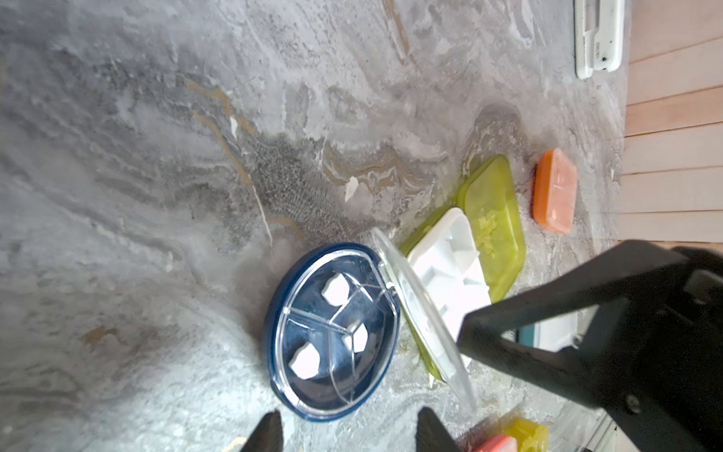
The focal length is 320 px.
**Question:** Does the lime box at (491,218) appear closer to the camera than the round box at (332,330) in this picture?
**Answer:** nope

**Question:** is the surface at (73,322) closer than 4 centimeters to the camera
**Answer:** nope

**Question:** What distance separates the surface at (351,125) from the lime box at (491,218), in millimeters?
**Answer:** about 151 millimeters

